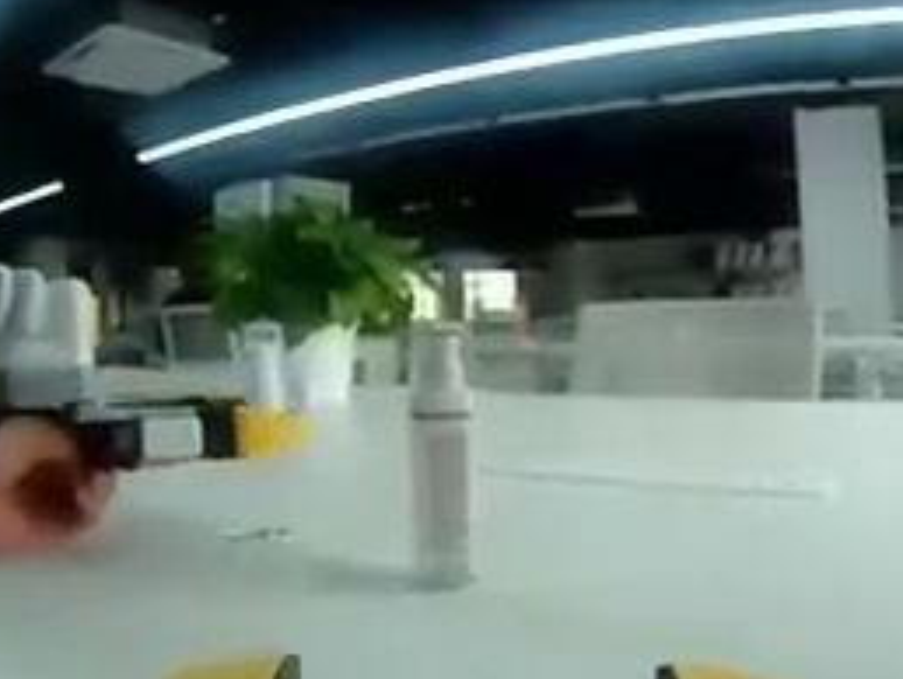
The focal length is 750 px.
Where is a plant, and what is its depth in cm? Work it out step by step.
Position in the image: (309, 271)
Endpoints: (211, 271), (414, 271)
Size in the image = 414 - 211 = 203 px
Real size: about 29.9 cm
Depth = focal length * real size / size in the image = 750 * 29.9 / 203 = 110.5 cm
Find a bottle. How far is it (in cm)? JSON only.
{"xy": [435, 369], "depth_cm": 33.6}
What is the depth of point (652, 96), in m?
4.820
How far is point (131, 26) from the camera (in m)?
3.527
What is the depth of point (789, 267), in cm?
528.8
